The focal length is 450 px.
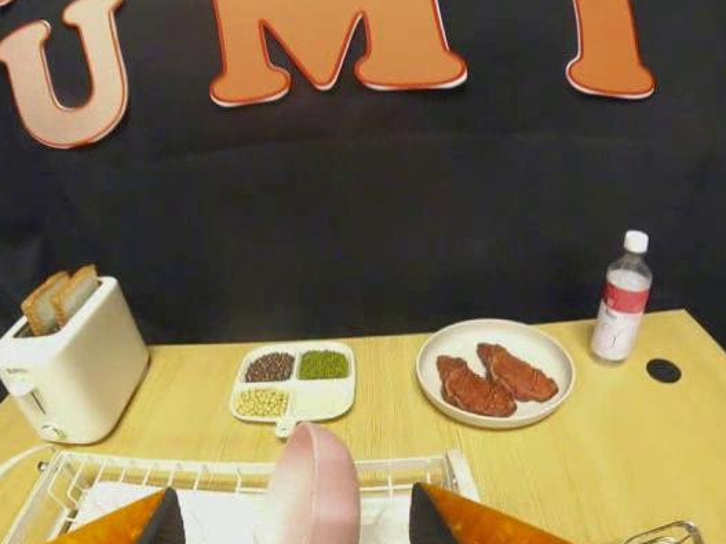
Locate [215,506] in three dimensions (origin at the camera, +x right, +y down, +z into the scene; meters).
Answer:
(-0.129, 0.247, 0.346)

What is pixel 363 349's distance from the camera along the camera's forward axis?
621 mm

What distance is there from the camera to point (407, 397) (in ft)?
1.690

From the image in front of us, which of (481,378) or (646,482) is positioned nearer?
(646,482)

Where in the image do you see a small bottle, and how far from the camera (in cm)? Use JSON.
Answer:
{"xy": [621, 299], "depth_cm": 48.6}

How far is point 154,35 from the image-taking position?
0.525 metres

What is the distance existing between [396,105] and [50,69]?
56.0 centimetres

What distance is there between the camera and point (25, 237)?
68.3 cm

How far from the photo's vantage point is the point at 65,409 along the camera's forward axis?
393 millimetres

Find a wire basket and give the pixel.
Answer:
(668, 543)

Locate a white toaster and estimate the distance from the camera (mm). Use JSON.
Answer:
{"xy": [70, 369], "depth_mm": 397}

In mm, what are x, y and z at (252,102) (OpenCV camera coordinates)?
(-143, -274, 575)

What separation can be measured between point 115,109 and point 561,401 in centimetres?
76.0

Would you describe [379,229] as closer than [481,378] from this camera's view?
No

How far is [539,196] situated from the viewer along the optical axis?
61.1cm

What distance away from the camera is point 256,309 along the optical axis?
0.722 meters

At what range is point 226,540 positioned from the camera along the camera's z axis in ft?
1.016

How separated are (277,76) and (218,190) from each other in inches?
8.39

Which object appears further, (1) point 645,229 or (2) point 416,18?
(1) point 645,229

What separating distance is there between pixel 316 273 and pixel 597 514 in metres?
0.534

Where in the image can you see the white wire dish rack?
(110, 475)
